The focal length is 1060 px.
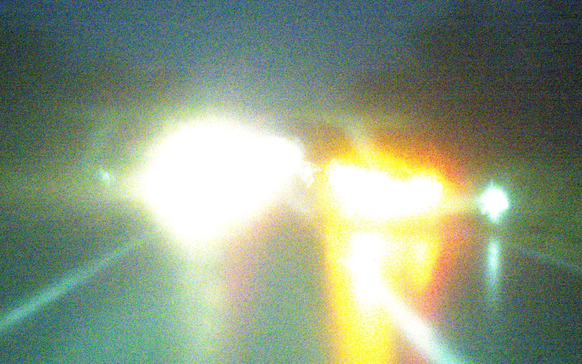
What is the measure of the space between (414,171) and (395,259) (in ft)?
6.85

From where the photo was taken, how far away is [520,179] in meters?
26.8

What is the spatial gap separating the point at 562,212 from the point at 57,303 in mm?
17985

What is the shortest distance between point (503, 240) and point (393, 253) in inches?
139

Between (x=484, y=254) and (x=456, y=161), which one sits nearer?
(x=456, y=161)

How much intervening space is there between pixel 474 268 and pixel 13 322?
1831 centimetres

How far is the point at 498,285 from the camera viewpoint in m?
26.9

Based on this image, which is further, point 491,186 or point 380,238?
point 491,186

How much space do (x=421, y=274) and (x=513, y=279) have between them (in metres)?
3.22

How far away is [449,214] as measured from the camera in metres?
24.9

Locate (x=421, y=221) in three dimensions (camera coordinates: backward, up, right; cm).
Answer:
(-2489, -91, 305)

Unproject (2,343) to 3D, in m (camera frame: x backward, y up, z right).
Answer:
(-9.08, -1.37, -2.46)

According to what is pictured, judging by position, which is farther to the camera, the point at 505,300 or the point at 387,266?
the point at 505,300

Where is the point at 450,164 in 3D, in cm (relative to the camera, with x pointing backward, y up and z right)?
(-2491, 40, 372)

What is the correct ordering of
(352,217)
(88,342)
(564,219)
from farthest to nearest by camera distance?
(564,219), (352,217), (88,342)

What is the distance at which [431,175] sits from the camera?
25.0 metres

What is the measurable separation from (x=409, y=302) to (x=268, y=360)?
3.62m

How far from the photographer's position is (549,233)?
2640 centimetres

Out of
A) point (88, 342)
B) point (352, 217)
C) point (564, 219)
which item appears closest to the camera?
point (88, 342)

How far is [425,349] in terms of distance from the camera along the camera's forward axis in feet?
29.0

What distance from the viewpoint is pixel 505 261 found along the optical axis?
2687 cm

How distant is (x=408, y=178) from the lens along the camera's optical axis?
24959mm

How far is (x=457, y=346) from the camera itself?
28.1ft
